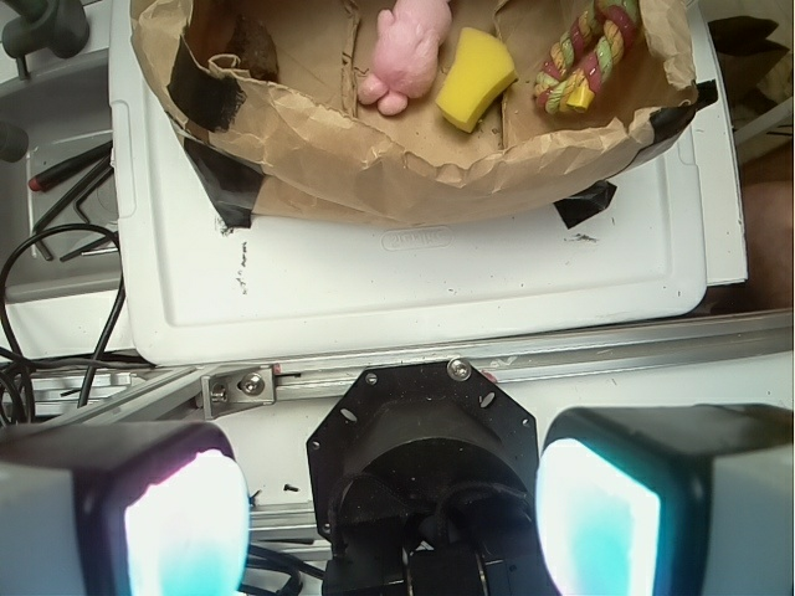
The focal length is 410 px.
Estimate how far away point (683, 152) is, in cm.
27.5
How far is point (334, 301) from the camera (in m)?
0.277
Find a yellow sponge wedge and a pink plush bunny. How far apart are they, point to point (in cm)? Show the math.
Yellow sponge wedge: at (485, 71), depth ≈ 25.7 cm
Pink plush bunny: at (413, 30), depth ≈ 25.0 cm
Difference in the image plane ≈ 5.2 cm
Depth difference = 25.7 − 25.0 = 0.7 cm
Total distance = √(difference in the image plane² + depth difference²) = √(5.2² + 0.7²) = 5.2 cm
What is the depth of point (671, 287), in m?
0.271
